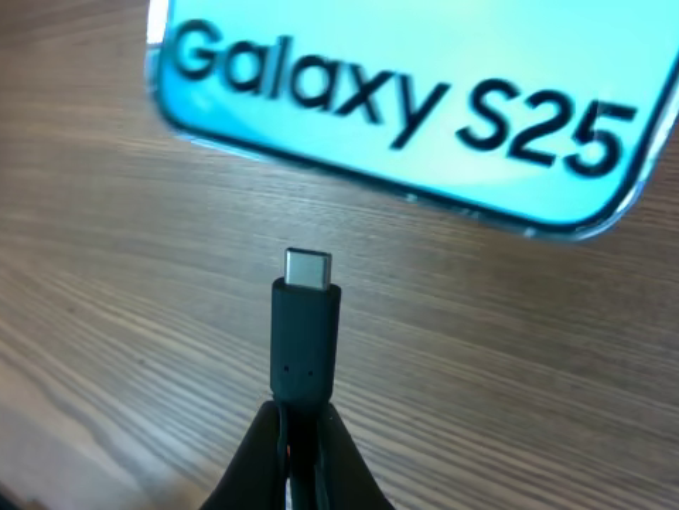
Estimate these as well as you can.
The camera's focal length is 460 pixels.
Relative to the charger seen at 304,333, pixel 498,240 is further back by 17.4 centimetres.
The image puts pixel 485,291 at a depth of 26.6 centimetres.
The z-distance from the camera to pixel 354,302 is 29.5 centimetres.
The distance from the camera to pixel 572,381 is 24.5 centimetres.
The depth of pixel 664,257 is 23.5 centimetres.
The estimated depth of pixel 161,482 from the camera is 34.4 centimetres.
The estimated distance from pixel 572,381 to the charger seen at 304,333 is 20.5 centimetres.
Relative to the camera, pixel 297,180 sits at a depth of 32.0 centimetres.
